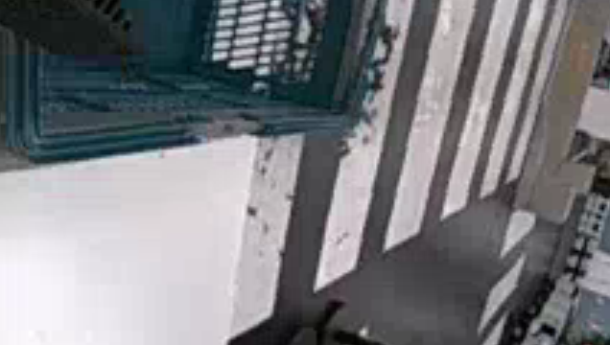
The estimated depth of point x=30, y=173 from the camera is 1.5 ft.
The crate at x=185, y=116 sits 1.2 ft from the camera.
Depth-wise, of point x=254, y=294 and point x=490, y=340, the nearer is point x=254, y=294.
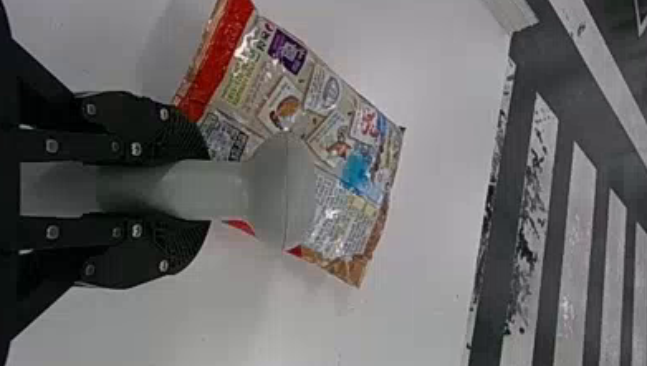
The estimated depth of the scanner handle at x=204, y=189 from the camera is 0.6 ft.
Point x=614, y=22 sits 12.6 ft from the camera.
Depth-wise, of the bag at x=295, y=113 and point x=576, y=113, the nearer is the bag at x=295, y=113.
